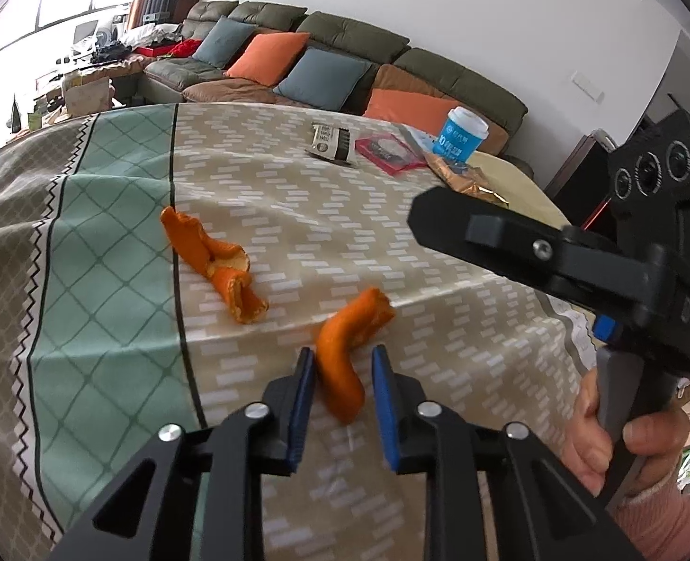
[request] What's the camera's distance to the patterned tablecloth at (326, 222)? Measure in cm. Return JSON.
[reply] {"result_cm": 16.6}
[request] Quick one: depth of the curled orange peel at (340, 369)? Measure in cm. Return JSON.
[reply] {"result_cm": 10.6}
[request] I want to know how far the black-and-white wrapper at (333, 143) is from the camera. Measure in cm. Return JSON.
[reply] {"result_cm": 22.3}
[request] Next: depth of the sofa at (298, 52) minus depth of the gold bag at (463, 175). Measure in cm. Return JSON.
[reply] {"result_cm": 88.9}
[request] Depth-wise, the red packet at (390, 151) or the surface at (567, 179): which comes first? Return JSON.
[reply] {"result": "red packet at (390, 151)"}
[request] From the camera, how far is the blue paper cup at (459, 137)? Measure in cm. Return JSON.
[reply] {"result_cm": 30.3}
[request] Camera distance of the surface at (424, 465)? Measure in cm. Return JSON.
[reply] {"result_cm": 6.2}
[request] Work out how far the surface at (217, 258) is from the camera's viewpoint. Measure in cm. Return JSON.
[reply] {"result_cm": 12.3}
